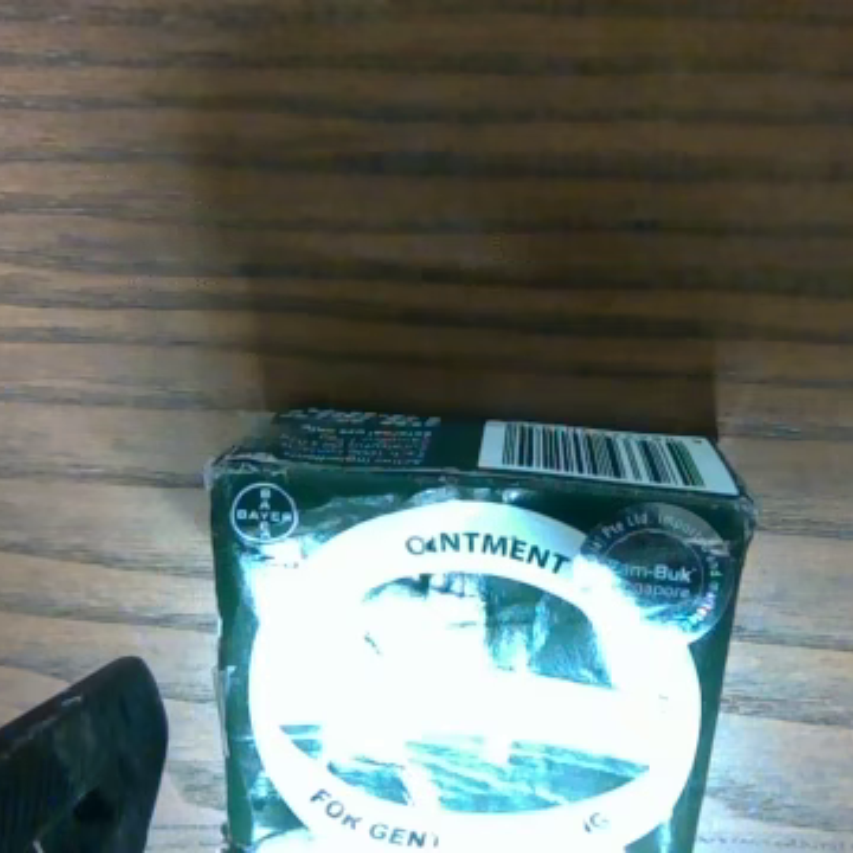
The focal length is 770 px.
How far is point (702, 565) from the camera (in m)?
0.085
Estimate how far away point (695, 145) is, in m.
0.098
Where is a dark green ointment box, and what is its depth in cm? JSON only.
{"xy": [477, 640], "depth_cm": 8.6}
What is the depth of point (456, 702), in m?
0.088
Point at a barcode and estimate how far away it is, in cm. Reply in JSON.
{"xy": [595, 449], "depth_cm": 9.9}
